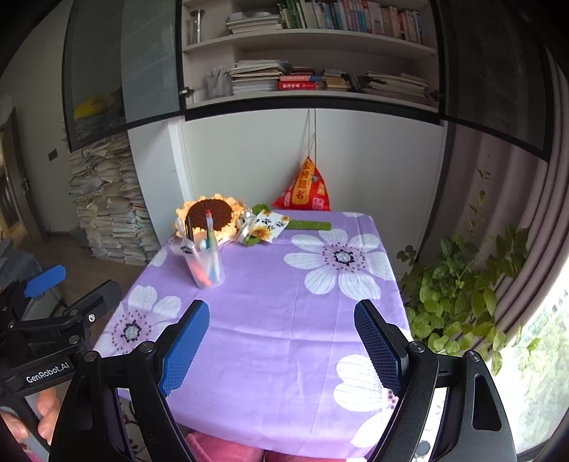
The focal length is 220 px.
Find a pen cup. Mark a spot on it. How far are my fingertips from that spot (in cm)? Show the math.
Where the fingertips would meet: pixel (284, 303), depth ≈ 12.9 cm
Pen cup: pixel (206, 268), depth ≈ 39.5 cm
Forward = object depth − fingertip depth = 39.5 − 12.9 = 26.6 cm
Right of the fingertips ≈ -14.4 cm
Down from the fingertips ≈ 1.2 cm
Total distance = √(forward² + right² + down²) = √(26.6² + (-14.4)² + 1.2²) = 30.3 cm
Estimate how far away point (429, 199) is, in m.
0.784
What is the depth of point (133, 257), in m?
1.233
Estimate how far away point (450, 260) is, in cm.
46.1
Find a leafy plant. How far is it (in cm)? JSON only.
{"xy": [449, 297], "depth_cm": 49.4}
